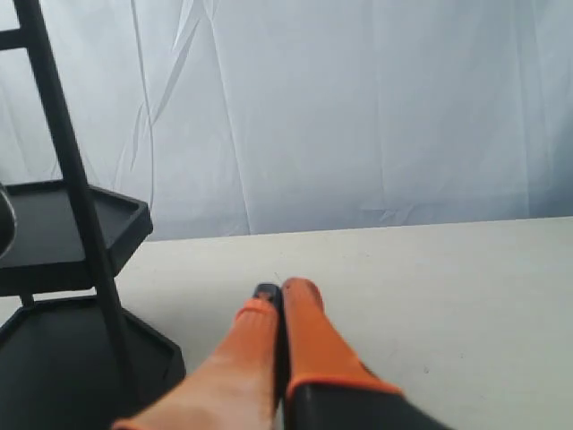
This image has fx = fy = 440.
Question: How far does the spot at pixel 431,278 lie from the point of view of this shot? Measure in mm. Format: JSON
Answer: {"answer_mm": 551}

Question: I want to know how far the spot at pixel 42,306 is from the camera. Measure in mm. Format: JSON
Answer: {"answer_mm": 568}

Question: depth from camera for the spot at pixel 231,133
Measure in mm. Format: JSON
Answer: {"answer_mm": 727}

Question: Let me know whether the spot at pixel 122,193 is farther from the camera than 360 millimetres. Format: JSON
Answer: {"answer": true}

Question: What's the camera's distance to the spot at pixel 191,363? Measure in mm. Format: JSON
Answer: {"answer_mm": 470}

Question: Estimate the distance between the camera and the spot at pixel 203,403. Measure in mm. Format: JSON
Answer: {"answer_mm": 64}

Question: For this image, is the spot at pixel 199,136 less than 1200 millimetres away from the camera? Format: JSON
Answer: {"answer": true}

